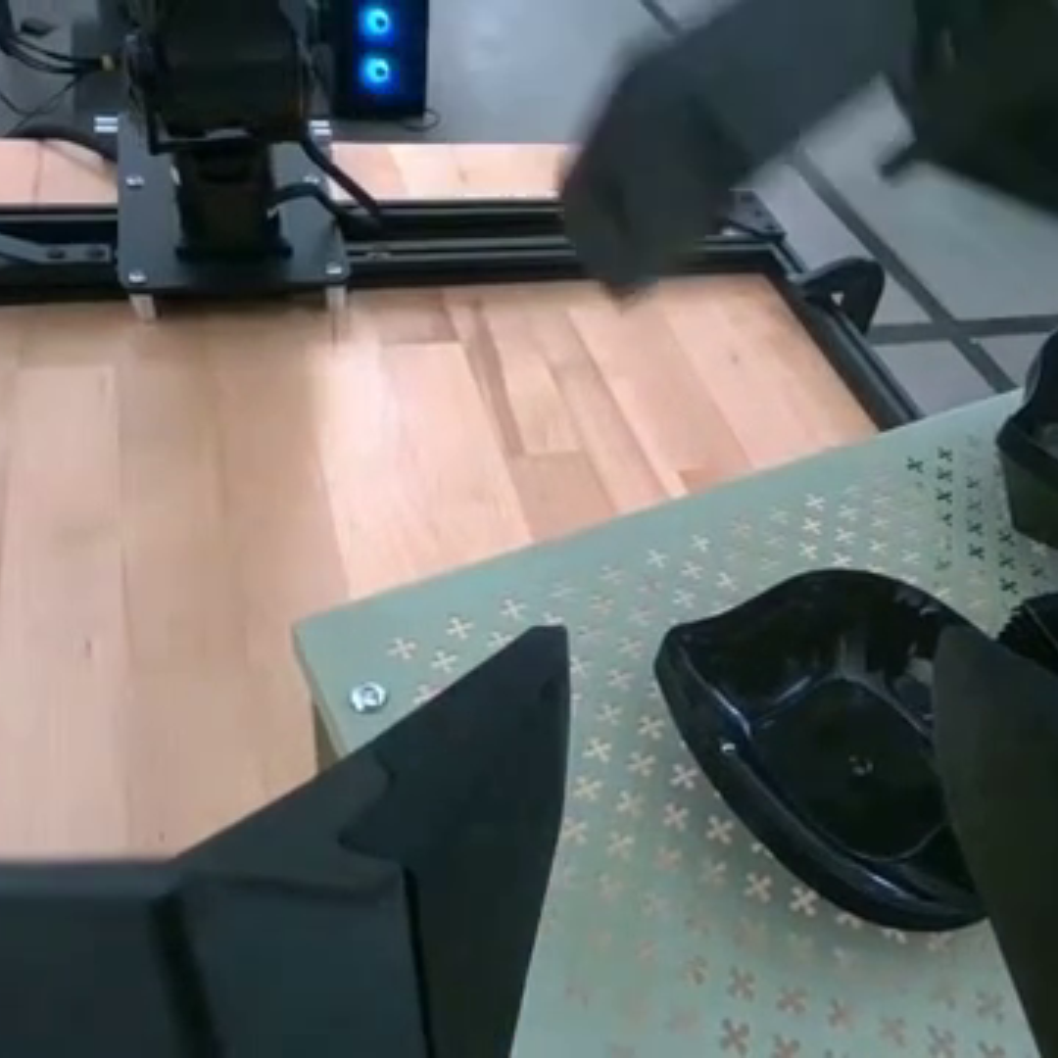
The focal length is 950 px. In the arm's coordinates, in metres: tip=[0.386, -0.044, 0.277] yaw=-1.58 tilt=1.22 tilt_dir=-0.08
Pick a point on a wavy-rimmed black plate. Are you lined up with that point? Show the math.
Wavy-rimmed black plate: pixel (847, 733)
Spot straight below the gripper: below the picture
Offset right in the picture ~ 0.057 m
Offset up in the picture ~ 0.078 m
Picture right, in the arm's axes = (cos(yaw), sin(yaw)) = (cos(-1.58), sin(-1.58)) = (-0.009, -1.000)
Picture up, in the arm's axes = (-sin(yaw), cos(yaw)) = (1.000, -0.009)
Move = offset right * picture right + offset up * picture up = 0.057 * (-0.009, -1.000) + 0.078 * (1.000, -0.009) = (0.077, -0.058) m
New position = tip + move = (0.386, -0.044) + (0.077, -0.058) = (0.463, -0.102) m
Distance to move = sqrt(0.077**2 + (-0.058)**2) = 0.096 m
Lined up (within 0.02 m)? 0.096 >= 0.02, so no
